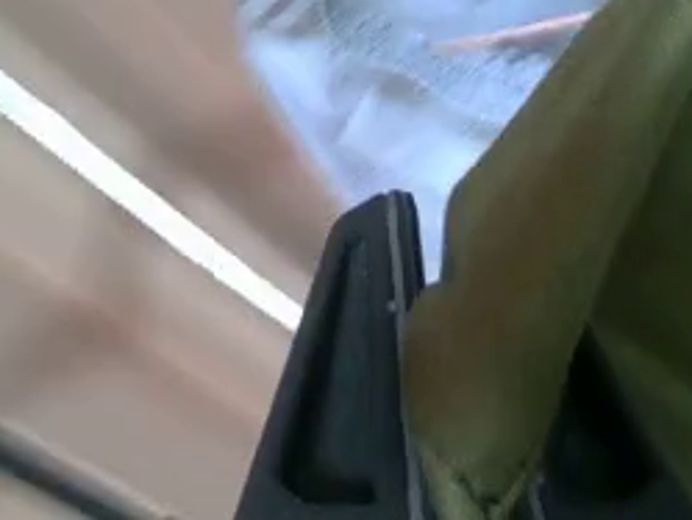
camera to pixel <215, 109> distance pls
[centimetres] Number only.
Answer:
64.1
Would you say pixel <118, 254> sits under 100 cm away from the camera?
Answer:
yes
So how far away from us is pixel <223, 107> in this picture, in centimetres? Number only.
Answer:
64.4
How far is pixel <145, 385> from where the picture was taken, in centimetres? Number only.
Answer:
70.0
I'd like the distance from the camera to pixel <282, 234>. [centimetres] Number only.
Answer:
70.2
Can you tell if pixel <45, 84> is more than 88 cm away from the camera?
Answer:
no
